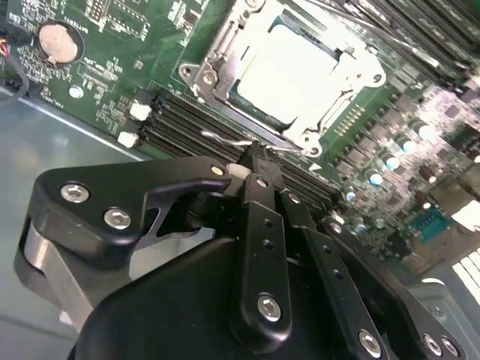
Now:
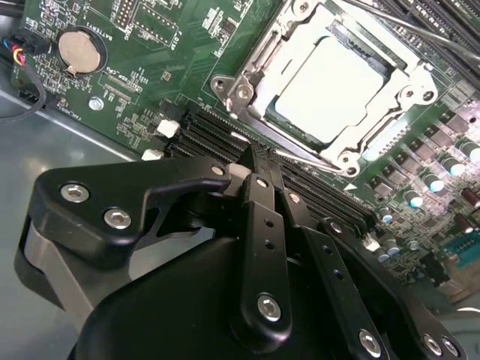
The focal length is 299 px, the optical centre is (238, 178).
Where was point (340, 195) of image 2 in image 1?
[307, 175]
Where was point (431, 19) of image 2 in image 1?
[372, 8]
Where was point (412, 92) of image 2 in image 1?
[361, 75]
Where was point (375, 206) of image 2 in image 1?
[340, 185]
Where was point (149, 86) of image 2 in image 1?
[124, 75]
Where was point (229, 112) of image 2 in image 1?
[196, 96]
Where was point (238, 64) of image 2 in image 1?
[202, 52]
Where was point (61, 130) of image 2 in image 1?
[45, 117]
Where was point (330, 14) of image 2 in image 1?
[279, 4]
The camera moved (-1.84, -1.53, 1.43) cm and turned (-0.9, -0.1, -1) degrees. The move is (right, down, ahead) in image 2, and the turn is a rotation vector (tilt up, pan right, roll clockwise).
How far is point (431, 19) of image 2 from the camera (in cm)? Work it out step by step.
Same point in image 1: (372, 8)
Lens distortion: small
Without the rotation = (372, 8) rotated by (0.9, 0.1, 1) degrees = (377, 4)
Disparity in x = 377 − 431 = -54 px
Pixels from centre = 377 − 238 = 139 px
Depth = (focal length × move right − pixels from centre × move ahead) ÷ disparity = (299 × (-1.84) − 139 × 1.43) ÷ (-54) = (-550.16 − 198.77) ÷ (-54) = -748.93 ÷ (-54) = 13.9 cm
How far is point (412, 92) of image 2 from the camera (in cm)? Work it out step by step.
Same point in image 1: (361, 75)
Lens distortion: small
Without the rotation = (361, 75) rotated by (0.9, 0.1, 1) degrees = (364, 72)
Disparity in x = 364 − 412 = -48 px
Pixels from centre = 364 − 238 = 126 px
Depth = (focal length × move right − pixels from centre × move ahead) ÷ disparity = (299 × (-1.84) − 126 × 1.43) ÷ (-48) = (-550.16 − 180.18) ÷ (-48) = -730.34 ÷ (-48) = 15.2 cm
